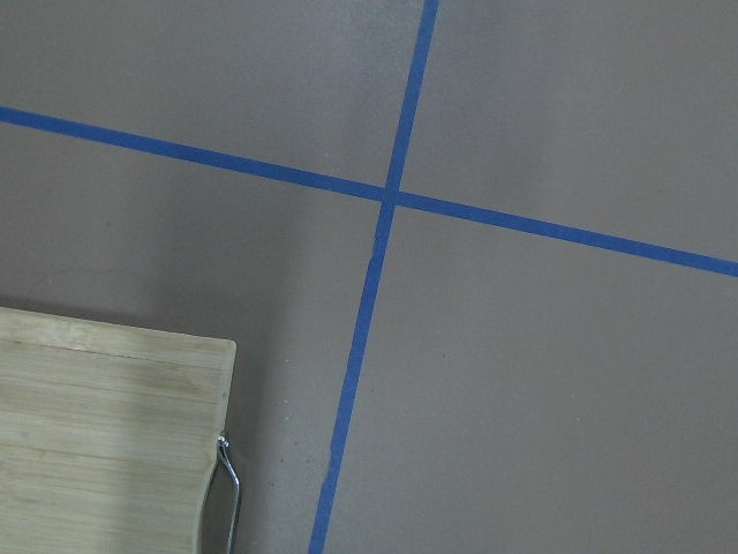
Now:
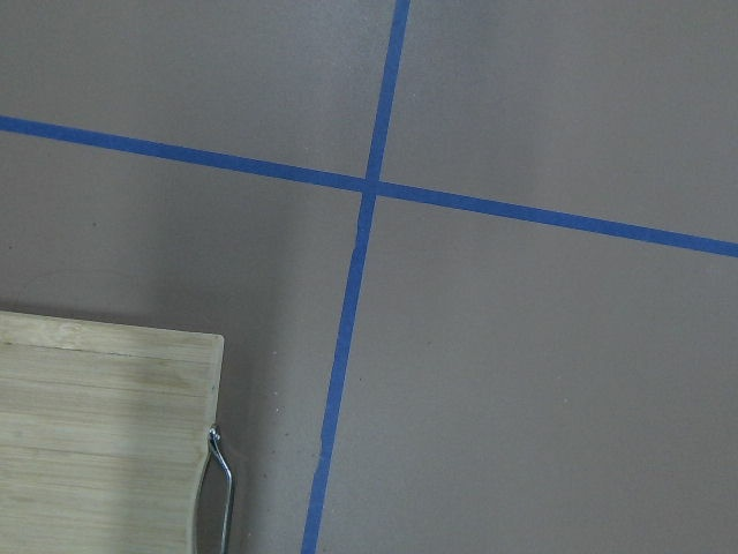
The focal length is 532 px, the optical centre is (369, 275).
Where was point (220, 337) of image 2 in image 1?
[233, 343]
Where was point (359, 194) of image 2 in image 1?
[378, 203]
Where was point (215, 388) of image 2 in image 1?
[225, 395]
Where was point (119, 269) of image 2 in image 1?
[132, 270]
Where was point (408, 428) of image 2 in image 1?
[419, 442]
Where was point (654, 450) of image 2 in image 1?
[664, 472]
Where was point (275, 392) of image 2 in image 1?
[285, 401]
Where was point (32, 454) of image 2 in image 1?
[38, 455]
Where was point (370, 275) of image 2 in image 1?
[386, 285]
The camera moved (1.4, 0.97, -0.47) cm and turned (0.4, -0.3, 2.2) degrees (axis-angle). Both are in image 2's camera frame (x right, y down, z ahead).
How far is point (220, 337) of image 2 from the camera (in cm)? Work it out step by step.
Match in image 1: (233, 343)
Lens distortion: small
Without the rotation = (233, 343) rotated by (-0.4, 0.3, -2.2) degrees = (239, 352)
Shift in x = 239 - 220 = 19 px
Pixels from centre = 239 - 369 = -130 px
Depth = (focal length * move right - pixels from centre * move ahead) / shift = (532 * 1.4 - (-130) * (-0.47)) / 19 = (744.8 - 61.1) / 19 = 683.7 / 19 = 36.0 cm
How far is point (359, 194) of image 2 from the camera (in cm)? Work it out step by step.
Match in image 1: (378, 203)
Lens distortion: small
Without the rotation = (378, 203) rotated by (-0.4, 0.3, -2.2) degrees = (378, 206)
Shift in x = 378 - 359 = 19 px
Pixels from centre = 378 - 369 = 9 px
Depth = (focal length * move right - pixels from centre * move ahead) / shift = (532 * 1.4 - 9 * (-0.47)) / 19 = (744.8 - (-4.23)) / 19 = 749.03 / 19 = 39.4 cm
